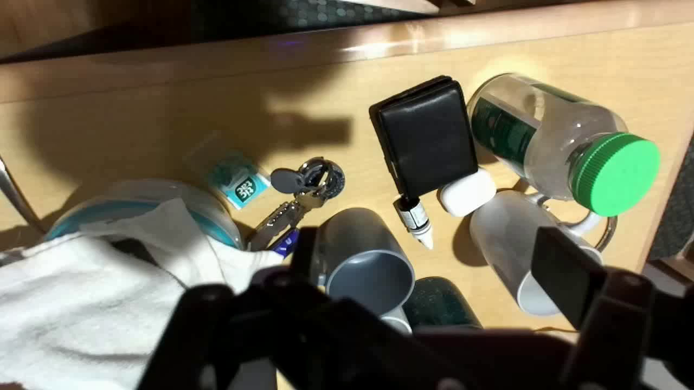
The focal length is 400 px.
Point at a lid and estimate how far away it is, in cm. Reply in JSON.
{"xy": [615, 171], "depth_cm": 27.3}
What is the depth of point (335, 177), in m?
0.41
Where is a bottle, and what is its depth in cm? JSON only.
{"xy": [557, 137], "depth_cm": 30.3}
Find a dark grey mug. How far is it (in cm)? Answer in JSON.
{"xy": [362, 270], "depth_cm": 44.9}
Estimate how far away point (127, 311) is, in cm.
31.3
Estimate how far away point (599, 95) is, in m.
0.43
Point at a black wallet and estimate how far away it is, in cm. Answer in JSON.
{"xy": [420, 122], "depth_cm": 37.9}
